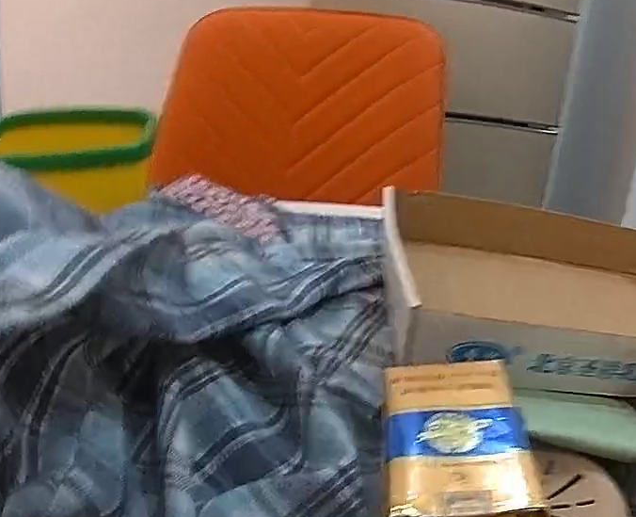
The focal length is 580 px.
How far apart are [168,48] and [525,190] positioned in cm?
101.6

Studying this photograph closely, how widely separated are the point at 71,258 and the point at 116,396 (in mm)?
111

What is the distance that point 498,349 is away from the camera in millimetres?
263

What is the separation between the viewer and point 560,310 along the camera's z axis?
1.177 ft

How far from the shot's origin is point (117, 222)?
1.194ft

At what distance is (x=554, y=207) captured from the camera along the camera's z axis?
5.410ft

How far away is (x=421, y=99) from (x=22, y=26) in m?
1.369

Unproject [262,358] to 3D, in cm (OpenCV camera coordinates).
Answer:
(-2.7, 4.7, 27.1)

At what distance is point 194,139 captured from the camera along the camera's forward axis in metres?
0.737

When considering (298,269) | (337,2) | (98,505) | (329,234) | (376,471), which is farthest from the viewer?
(337,2)

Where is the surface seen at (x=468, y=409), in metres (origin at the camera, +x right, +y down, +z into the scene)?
(0.058, 0.057, 0.212)

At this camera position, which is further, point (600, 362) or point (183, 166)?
point (183, 166)

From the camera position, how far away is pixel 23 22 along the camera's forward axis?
144.7 cm

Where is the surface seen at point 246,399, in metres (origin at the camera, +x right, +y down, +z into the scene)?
(-0.033, 0.063, 0.255)

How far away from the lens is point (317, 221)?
1.528ft

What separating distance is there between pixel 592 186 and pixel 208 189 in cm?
126.9

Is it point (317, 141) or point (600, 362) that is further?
point (317, 141)

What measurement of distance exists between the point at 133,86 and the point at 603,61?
127.6cm

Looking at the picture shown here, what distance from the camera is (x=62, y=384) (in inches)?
8.54

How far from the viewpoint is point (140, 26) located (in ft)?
4.857

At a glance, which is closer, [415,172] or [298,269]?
[298,269]

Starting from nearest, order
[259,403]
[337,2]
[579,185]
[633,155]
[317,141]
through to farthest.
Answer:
1. [259,403]
2. [317,141]
3. [337,2]
4. [633,155]
5. [579,185]

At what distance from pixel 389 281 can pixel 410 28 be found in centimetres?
44.1
